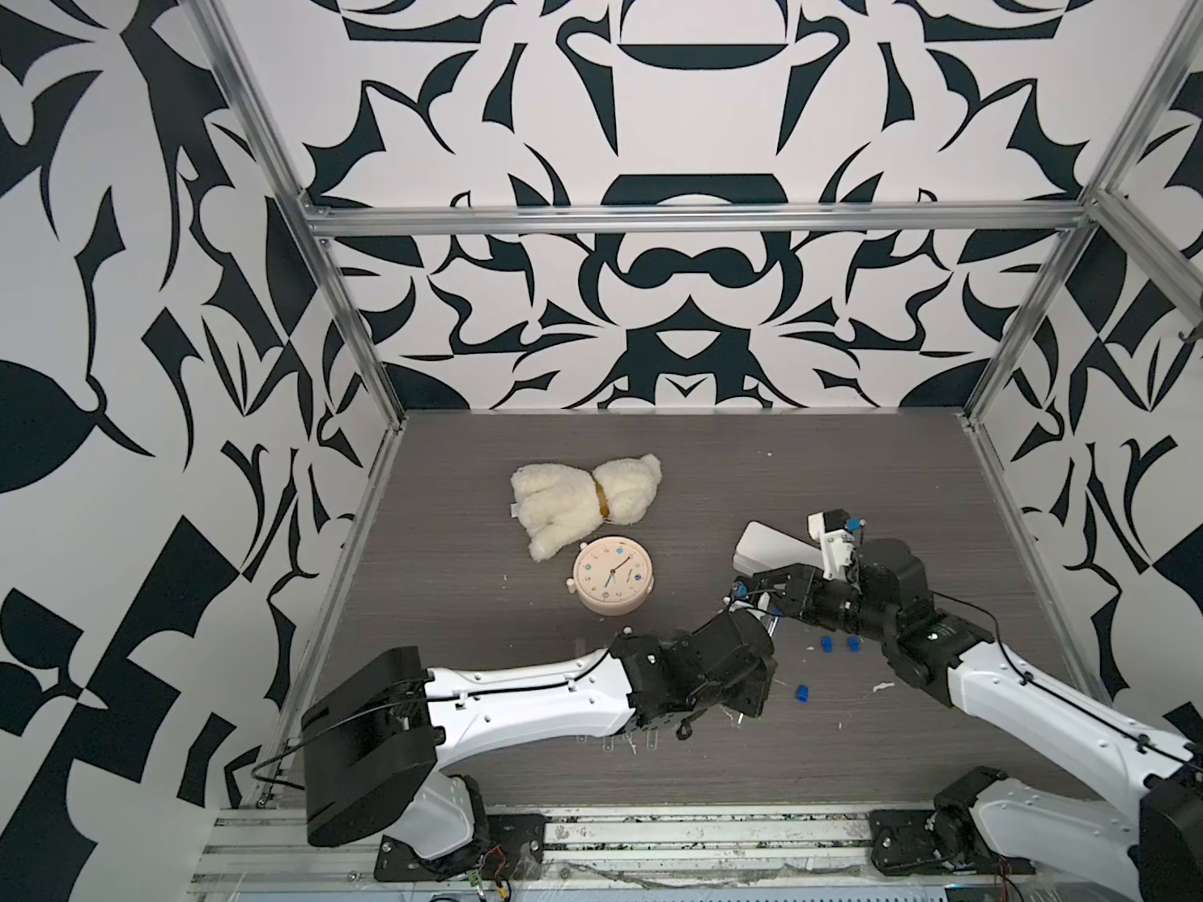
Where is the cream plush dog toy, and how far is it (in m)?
(555, 504), 0.964 m
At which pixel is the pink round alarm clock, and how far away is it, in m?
(613, 574), 0.969 m
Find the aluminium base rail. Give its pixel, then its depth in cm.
(794, 853), 75.6 cm
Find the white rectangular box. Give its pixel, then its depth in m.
(759, 548), 0.988 m
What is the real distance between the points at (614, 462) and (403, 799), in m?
0.668
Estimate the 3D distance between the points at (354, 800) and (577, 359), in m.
0.883
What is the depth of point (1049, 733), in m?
0.510
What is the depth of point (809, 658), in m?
0.919
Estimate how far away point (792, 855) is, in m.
0.755
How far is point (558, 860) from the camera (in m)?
0.748
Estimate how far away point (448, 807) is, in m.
0.587
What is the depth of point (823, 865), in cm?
74.5
